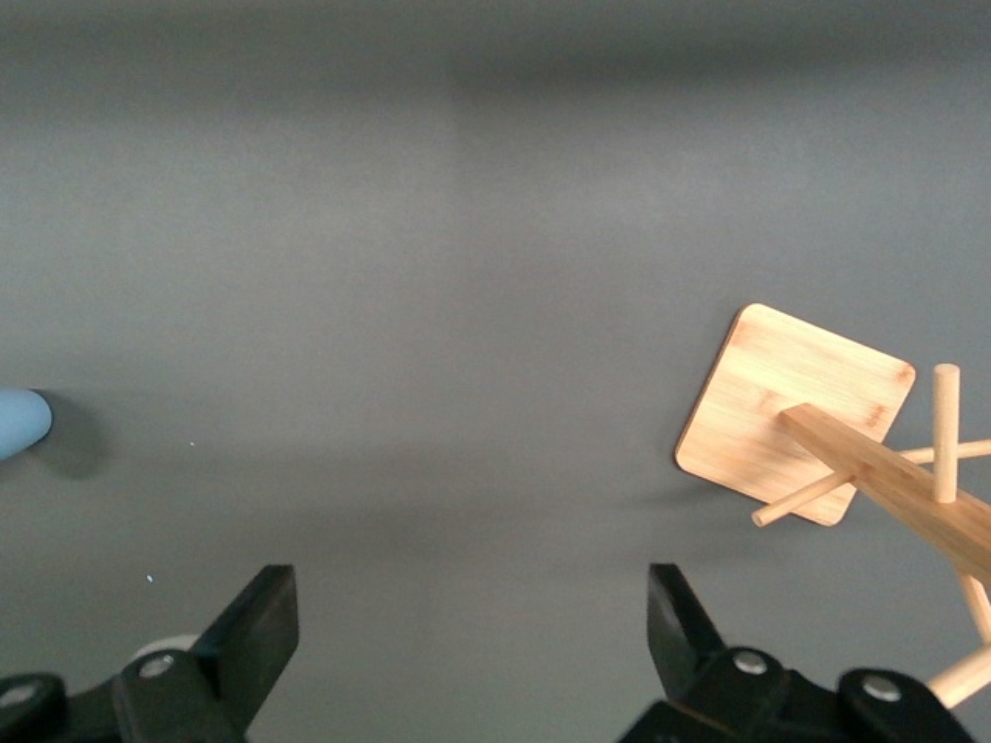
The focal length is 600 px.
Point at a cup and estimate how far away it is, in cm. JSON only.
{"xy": [24, 423], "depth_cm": 55.0}
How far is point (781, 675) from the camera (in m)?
0.101
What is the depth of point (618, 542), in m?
0.574
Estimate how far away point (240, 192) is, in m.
0.545
